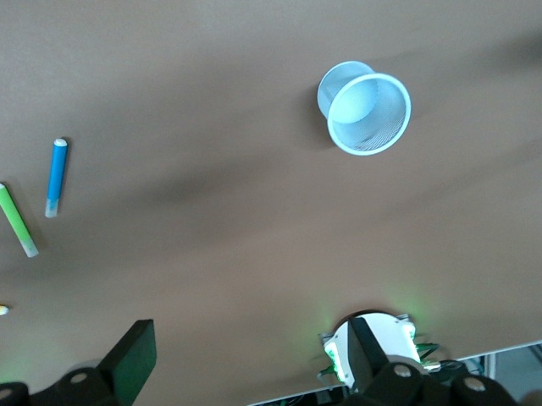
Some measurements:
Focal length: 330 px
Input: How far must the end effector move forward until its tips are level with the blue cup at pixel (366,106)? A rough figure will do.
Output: 29 cm
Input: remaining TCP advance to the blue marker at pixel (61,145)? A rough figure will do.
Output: 29 cm
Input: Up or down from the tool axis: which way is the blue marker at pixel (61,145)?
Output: Up
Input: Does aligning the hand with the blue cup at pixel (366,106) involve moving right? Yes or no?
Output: Yes
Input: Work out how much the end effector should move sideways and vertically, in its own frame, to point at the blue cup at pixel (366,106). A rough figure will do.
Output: 14 cm right, 16 cm up
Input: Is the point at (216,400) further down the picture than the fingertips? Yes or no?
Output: Yes
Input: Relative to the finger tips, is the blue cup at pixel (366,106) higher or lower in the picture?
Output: Higher
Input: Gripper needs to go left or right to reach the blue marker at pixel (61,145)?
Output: Left
